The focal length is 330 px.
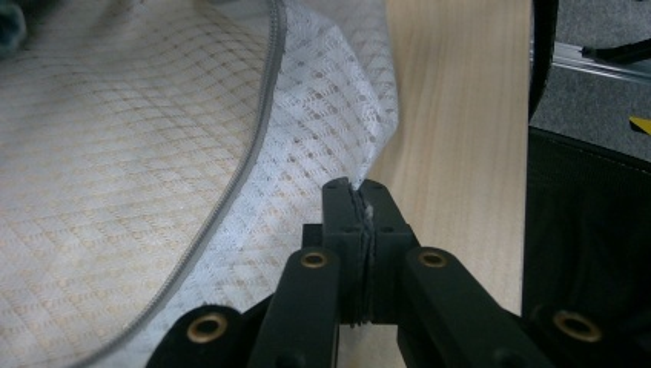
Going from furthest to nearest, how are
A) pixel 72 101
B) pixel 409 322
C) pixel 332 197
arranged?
pixel 72 101, pixel 332 197, pixel 409 322

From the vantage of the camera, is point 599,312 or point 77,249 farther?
point 599,312

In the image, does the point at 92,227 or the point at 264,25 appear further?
the point at 264,25

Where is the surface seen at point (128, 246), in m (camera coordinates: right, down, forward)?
(-0.066, 0.021, 0.111)

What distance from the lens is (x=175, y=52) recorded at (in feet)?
0.469

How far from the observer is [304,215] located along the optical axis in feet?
0.332

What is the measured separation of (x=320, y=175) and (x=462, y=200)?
57 millimetres

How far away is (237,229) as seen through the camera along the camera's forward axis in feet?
0.354

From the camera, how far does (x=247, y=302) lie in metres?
0.093

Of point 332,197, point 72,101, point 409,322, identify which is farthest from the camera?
point 72,101

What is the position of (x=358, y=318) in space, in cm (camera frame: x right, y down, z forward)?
(0.8, 3.2, 8.0)

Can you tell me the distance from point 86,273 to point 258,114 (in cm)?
7.9

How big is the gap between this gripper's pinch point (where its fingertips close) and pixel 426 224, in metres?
0.028

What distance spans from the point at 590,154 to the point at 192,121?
272mm

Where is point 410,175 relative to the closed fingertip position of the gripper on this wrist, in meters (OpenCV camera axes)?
(0.023, -0.011, 0.013)

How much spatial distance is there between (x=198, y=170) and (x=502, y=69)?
0.137m

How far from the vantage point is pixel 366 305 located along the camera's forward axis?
7.9 centimetres

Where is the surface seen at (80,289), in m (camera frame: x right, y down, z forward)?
(-0.078, 0.033, 0.105)

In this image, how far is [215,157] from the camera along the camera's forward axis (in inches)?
4.89

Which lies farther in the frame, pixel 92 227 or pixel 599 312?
pixel 599 312

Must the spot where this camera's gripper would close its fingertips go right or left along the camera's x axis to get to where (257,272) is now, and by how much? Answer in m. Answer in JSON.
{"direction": "left", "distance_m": 0.029}

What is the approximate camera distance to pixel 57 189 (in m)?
0.117

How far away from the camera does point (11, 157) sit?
0.399 feet

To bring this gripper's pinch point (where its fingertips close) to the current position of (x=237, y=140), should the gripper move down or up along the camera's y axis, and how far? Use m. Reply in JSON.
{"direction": "up", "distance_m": 0.024}

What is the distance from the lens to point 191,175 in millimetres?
121

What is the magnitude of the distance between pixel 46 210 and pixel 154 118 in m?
0.048

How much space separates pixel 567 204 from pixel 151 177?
215mm
